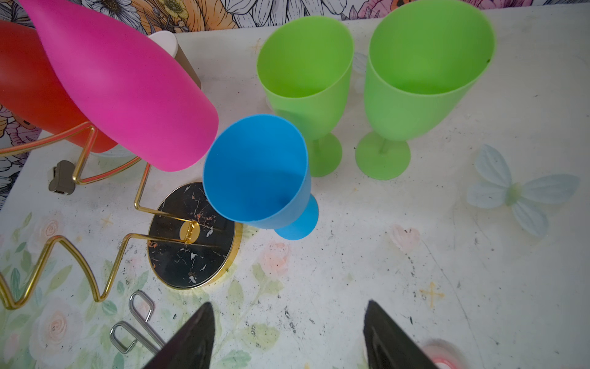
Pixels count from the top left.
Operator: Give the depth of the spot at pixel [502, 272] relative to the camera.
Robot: 23.8 centimetres
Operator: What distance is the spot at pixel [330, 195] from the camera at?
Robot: 30.5 centimetres
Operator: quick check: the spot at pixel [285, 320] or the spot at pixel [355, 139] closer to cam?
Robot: the spot at pixel [285, 320]
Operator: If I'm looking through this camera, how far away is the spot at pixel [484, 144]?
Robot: 27.8 centimetres
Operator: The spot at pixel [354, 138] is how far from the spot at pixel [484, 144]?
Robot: 16.8 centimetres
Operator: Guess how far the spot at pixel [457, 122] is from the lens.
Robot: 29.3 centimetres
